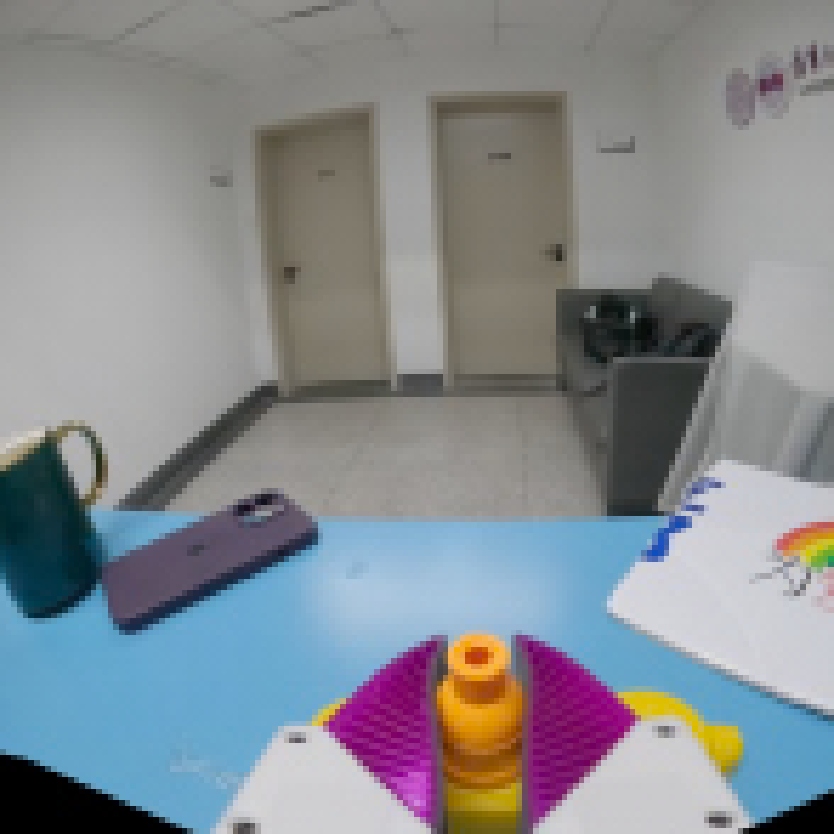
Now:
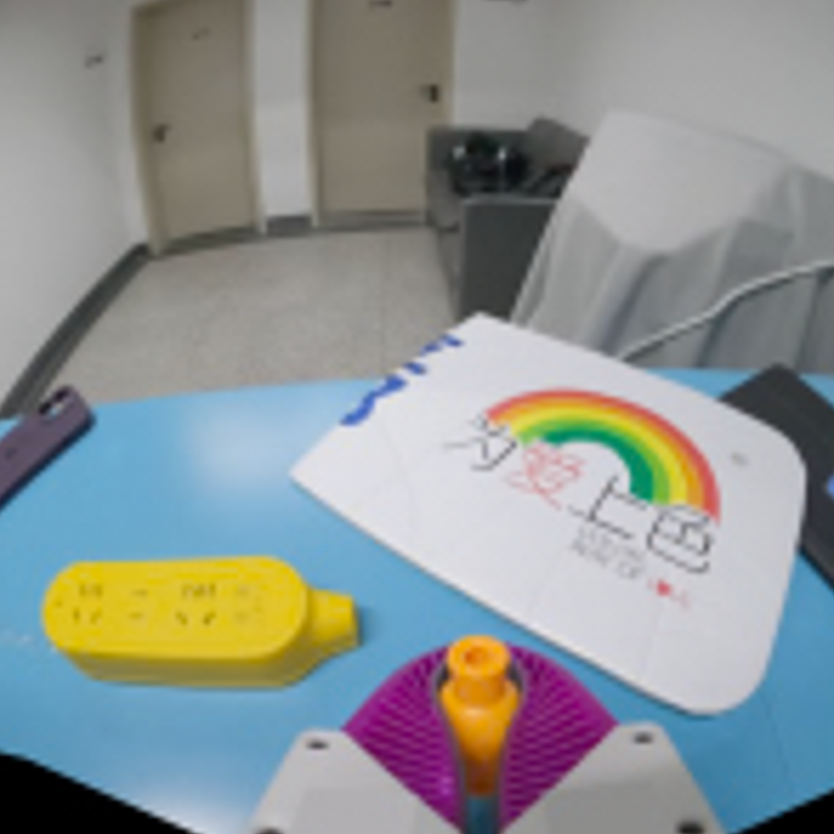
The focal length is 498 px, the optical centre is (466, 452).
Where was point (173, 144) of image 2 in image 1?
[303, 286]
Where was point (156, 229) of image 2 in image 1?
[286, 372]
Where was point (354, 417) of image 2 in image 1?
[653, 553]
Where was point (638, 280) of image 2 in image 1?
[821, 426]
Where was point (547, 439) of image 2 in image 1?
[833, 565]
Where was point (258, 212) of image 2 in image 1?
[390, 368]
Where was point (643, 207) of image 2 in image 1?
[814, 353]
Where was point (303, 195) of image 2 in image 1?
[436, 354]
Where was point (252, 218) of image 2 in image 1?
[385, 373]
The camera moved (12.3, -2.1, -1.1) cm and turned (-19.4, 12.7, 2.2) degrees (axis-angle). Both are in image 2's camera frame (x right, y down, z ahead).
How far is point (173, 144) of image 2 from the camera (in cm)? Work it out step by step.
In image 1: (303, 286)
Lens distortion: too large to triangulate
Depth by eye ~ 245.9 cm
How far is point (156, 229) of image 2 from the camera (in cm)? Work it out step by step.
In image 1: (286, 372)
Lens distortion: too large to triangulate
Depth by eye ~ 275.6 cm
